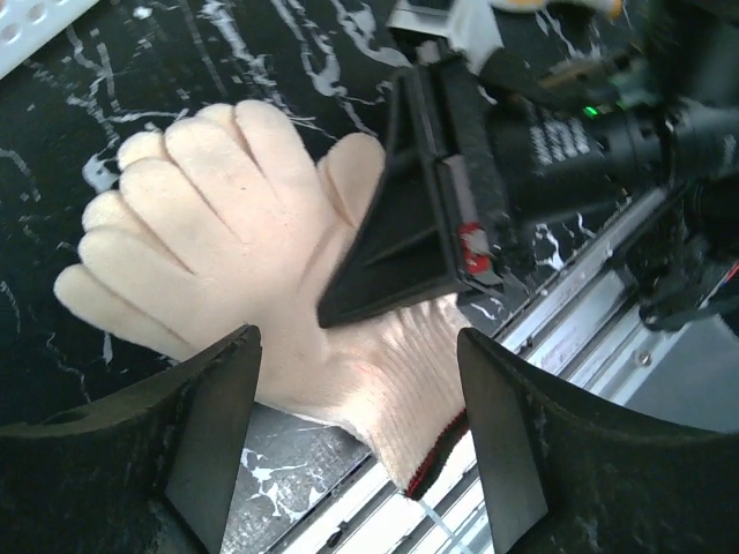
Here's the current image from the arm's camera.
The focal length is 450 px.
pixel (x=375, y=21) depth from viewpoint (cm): 28
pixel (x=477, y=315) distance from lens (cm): 27
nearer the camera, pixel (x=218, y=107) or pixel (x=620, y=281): pixel (x=218, y=107)
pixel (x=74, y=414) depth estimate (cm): 8
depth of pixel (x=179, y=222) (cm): 21
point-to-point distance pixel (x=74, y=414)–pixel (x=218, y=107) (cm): 19
